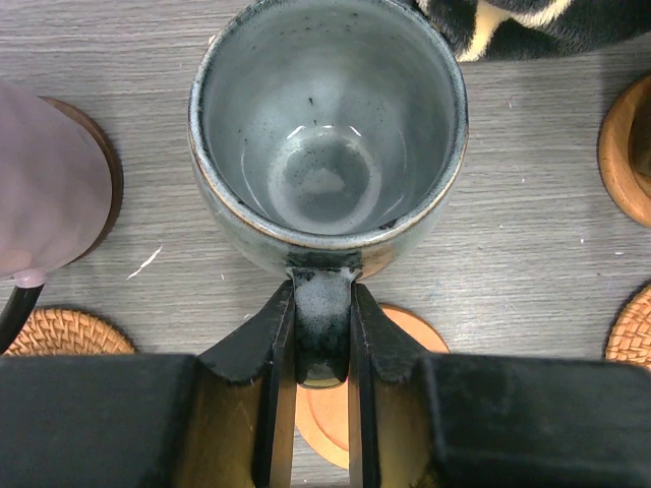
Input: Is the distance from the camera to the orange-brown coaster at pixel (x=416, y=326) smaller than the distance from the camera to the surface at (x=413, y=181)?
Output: No.
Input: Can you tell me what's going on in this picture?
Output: A dark gripper is holding an empty grey-blue ceramic cup by its handle above a wood-grain surface with round coasters, a pinkish-purple object and a piece of fuzzy fabric around it.
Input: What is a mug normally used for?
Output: Drinking hot beverages
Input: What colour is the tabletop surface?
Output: The tabletop is grey with a wood-grain look.
